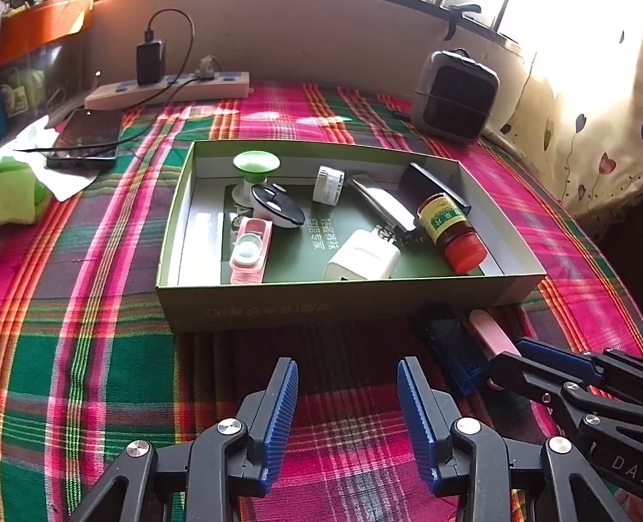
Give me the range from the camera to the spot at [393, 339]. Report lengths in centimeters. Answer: 16.8
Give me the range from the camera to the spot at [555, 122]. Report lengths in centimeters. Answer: 48.2
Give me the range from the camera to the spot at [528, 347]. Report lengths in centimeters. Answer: 15.1
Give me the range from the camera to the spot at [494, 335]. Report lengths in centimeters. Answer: 15.4
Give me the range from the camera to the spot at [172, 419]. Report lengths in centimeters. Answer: 11.8
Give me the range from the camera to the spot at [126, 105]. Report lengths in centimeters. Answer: 34.8
